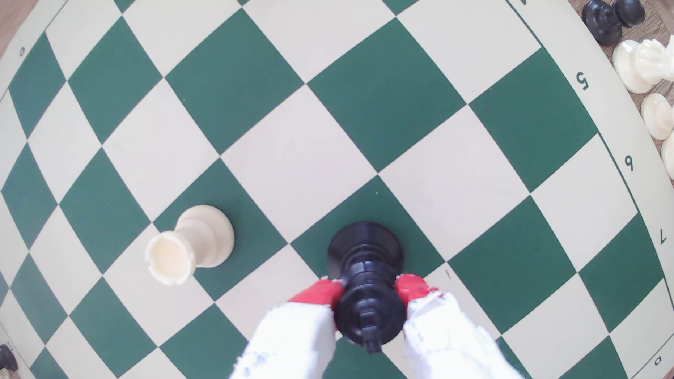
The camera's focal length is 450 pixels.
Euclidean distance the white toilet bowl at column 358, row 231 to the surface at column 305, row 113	no white toilet bowl visible
depth of the surface at column 177, row 161	148 mm
pixel of the cream plastic rook	column 194, row 244
